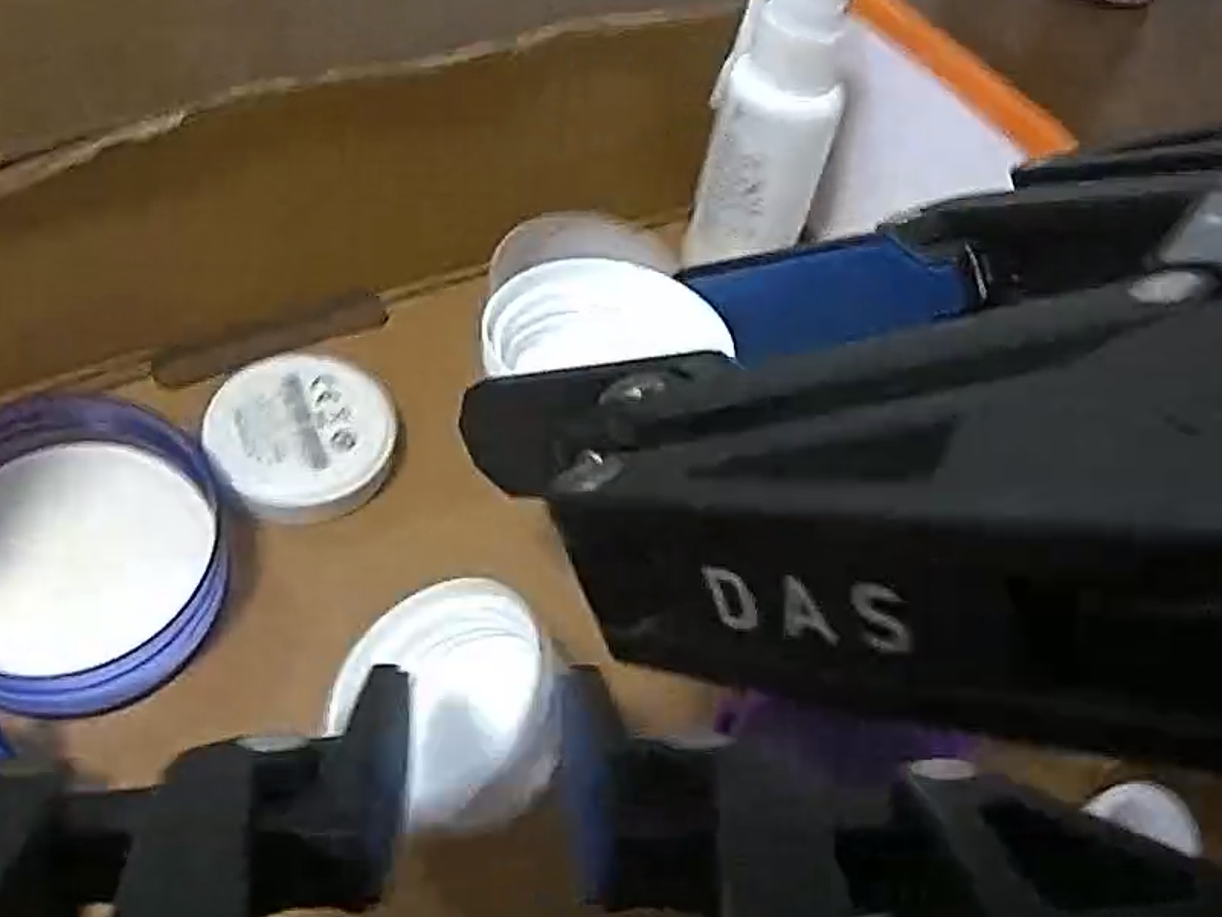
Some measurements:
hey, in this photo is the purple lid near (x=60, y=554) on the left or right side of the blurred small white cap near (x=456, y=714)? left
With respect to the small white lid near (x=299, y=440), where is the blurred small white cap near (x=456, y=714) in depth from the camera: farther or closer? closer
For moving the blurred small white cap near (x=456, y=714) to the small white lid near (x=299, y=440), state the direction in the image: up or down. up
Someone wants to drag the purple lid near (x=60, y=554) to the small white lid near (x=299, y=440). Do they drag it right or left in the picture? right
Going by the picture alone, is the purple lid near (x=60, y=554) up or down from the blurred small white cap near (x=456, y=714)? One word. up
Would a 6.3 cm gap between the fingers be too small for the small white lid near (x=299, y=440)? Yes or no? no
